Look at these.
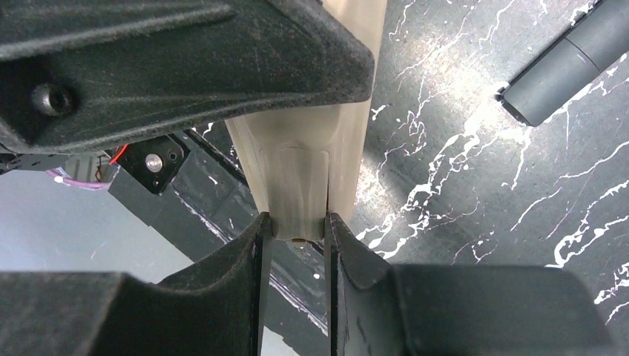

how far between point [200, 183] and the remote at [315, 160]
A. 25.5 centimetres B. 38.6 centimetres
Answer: A. 25.5 centimetres
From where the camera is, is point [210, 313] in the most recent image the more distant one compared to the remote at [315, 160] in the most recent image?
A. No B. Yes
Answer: A. No
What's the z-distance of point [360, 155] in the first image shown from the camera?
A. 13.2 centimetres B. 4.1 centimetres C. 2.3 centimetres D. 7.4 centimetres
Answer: A. 13.2 centimetres
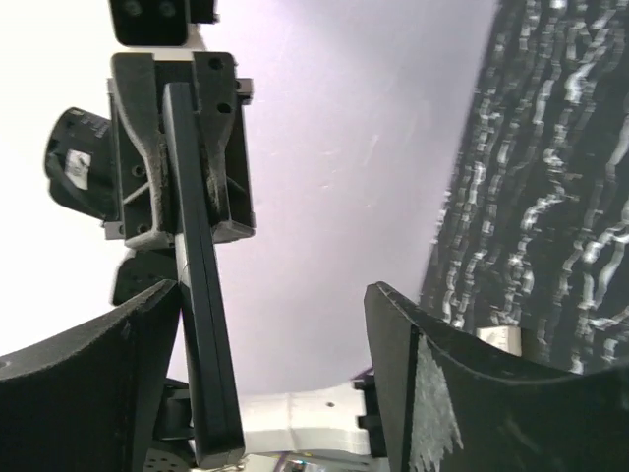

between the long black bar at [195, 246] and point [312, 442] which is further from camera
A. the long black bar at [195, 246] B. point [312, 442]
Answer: B. point [312, 442]
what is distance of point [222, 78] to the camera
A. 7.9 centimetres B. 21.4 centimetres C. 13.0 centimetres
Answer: B. 21.4 centimetres
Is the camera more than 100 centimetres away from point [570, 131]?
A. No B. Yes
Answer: A. No
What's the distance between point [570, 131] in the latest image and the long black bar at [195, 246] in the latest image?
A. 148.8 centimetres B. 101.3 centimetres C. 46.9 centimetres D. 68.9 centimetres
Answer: C. 46.9 centimetres
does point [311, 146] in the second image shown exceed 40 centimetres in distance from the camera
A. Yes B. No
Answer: A. Yes
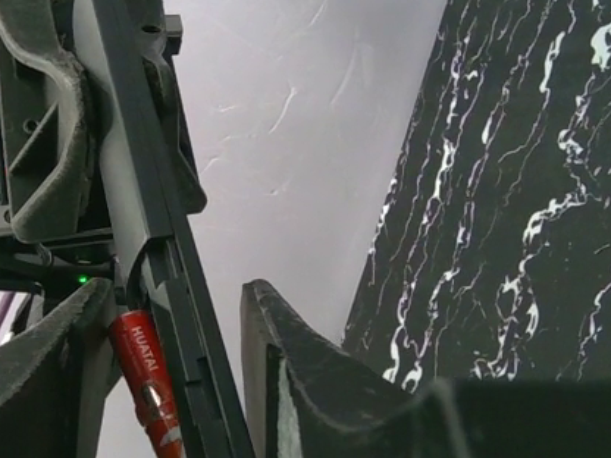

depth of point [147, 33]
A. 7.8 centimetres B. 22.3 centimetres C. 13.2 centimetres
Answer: B. 22.3 centimetres
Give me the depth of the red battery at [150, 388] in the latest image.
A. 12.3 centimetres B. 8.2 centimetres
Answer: A. 12.3 centimetres
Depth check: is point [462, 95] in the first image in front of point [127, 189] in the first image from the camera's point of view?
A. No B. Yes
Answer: B. Yes
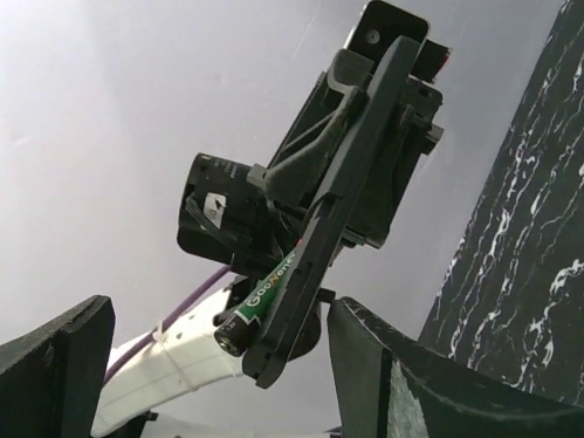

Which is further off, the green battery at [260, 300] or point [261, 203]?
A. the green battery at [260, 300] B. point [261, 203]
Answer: B. point [261, 203]
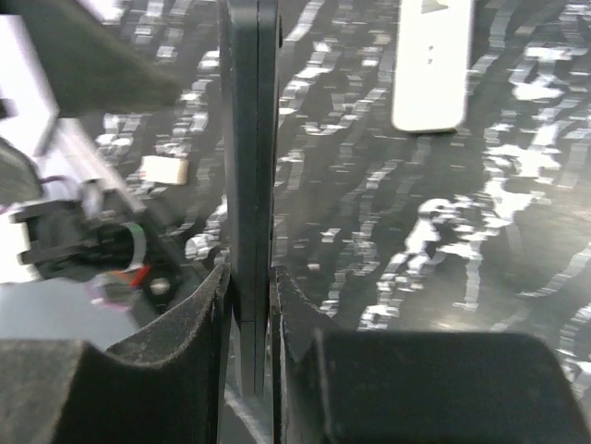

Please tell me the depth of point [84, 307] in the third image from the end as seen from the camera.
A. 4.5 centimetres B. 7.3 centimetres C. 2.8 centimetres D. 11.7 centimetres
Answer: D. 11.7 centimetres
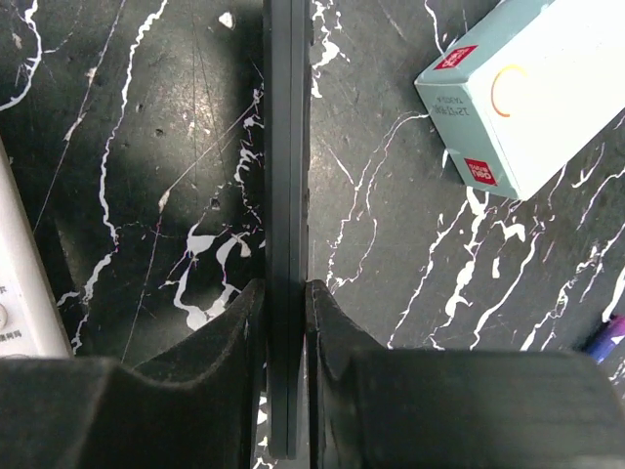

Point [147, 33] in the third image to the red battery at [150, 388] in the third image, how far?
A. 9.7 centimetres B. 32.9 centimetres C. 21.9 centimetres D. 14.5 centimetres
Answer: D. 14.5 centimetres
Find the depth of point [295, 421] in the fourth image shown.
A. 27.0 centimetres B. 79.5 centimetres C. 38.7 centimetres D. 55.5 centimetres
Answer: B. 79.5 centimetres
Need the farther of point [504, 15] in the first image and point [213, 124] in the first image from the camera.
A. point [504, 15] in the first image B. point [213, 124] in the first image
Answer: B. point [213, 124] in the first image
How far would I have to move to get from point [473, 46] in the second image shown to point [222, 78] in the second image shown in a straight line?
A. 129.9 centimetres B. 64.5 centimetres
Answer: B. 64.5 centimetres
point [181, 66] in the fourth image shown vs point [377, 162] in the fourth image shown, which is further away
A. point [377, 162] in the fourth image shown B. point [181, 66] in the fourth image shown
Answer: B. point [181, 66] in the fourth image shown
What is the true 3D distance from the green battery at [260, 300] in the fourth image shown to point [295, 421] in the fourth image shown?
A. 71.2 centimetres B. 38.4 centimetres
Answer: A. 71.2 centimetres
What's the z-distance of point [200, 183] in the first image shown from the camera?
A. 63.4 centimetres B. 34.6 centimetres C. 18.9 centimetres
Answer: B. 34.6 centimetres
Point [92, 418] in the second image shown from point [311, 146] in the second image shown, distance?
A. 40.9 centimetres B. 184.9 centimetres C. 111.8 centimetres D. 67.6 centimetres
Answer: D. 67.6 centimetres
